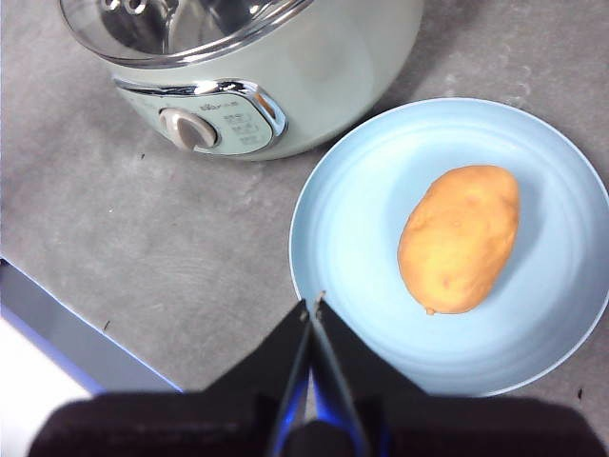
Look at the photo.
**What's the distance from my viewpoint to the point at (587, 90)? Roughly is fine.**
about 30 centimetres

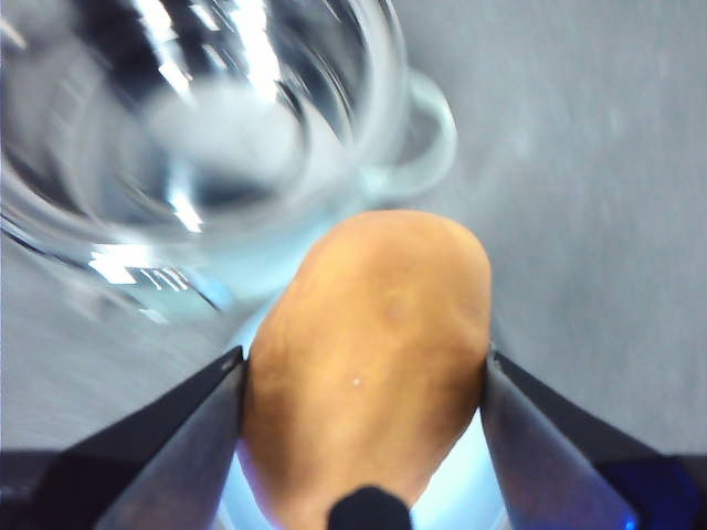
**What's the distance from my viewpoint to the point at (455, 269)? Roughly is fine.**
about 12 centimetres

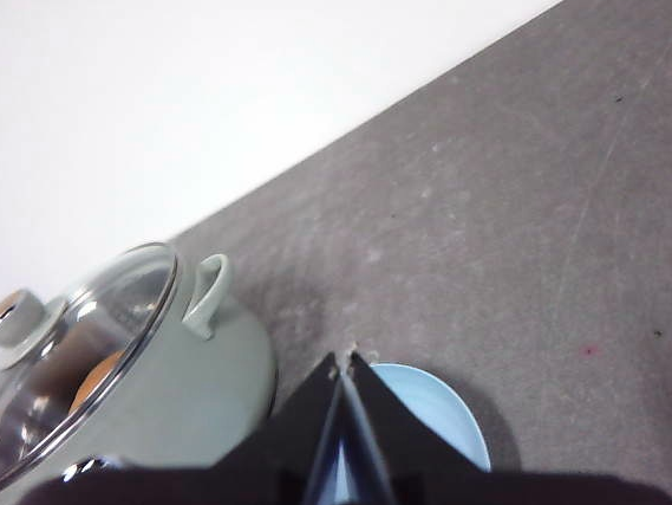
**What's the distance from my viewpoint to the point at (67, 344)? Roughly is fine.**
about 51 centimetres

